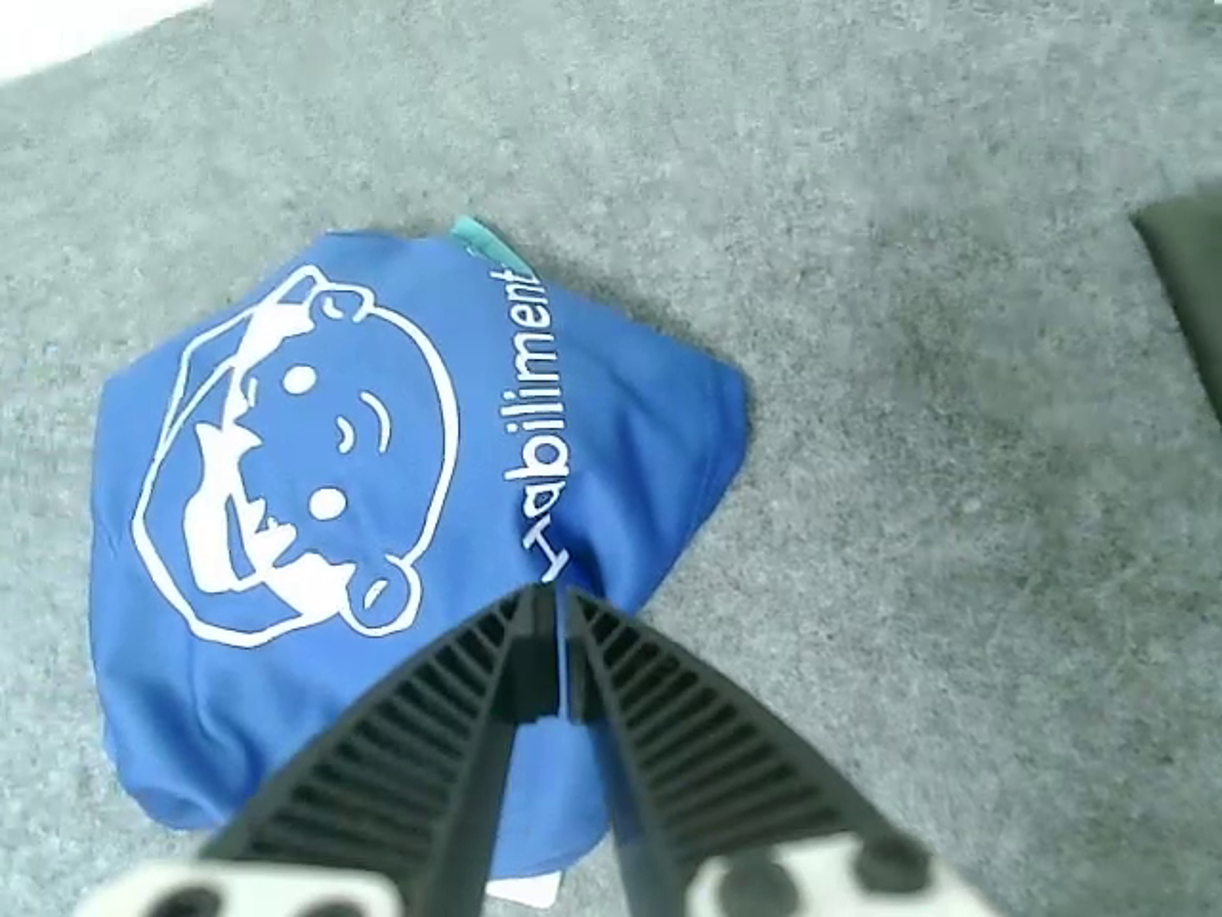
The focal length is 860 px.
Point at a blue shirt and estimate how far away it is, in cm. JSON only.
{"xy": [382, 516], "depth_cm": 27.6}
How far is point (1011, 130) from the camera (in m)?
0.315
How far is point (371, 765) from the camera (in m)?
0.092
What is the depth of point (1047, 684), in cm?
28.1
